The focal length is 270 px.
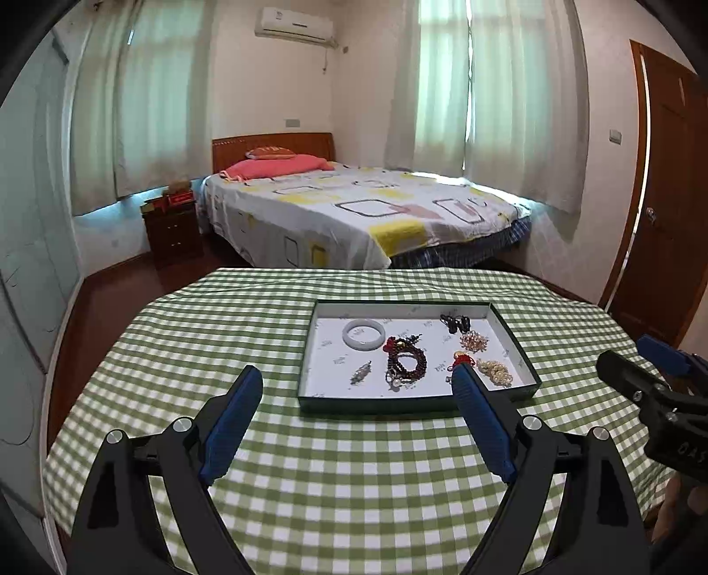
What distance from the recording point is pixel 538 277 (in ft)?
5.37

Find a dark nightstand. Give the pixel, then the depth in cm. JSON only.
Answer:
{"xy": [173, 230], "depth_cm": 170.6}

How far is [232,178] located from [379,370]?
6.739ft

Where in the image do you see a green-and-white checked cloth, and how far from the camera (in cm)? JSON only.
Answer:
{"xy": [354, 477], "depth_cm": 24.0}

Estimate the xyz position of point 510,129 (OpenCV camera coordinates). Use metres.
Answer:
(1.001, -1.093, 1.324)

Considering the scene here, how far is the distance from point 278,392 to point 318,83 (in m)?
3.17

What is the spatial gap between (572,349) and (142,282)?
2.37 meters

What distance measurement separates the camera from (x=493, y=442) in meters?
0.07

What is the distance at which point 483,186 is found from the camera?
1.70 metres

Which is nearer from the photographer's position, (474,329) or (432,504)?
(432,504)

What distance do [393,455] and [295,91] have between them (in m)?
3.10

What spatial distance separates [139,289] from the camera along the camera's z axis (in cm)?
148.6

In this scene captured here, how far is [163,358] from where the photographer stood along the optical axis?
14.26 inches

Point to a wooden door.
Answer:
[664,212]

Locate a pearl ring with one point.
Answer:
[395,379]

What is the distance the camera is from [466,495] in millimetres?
213

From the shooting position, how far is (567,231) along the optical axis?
1.36 m

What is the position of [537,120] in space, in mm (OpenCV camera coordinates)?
(1130, -1107, 1160)

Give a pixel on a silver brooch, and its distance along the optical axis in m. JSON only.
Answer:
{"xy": [361, 373], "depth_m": 0.362}

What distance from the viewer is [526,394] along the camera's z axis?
0.31 m

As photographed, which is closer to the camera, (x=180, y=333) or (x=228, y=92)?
(x=180, y=333)

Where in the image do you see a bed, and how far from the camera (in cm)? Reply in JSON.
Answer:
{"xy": [354, 212], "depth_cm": 85.2}

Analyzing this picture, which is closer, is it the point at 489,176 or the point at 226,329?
the point at 226,329
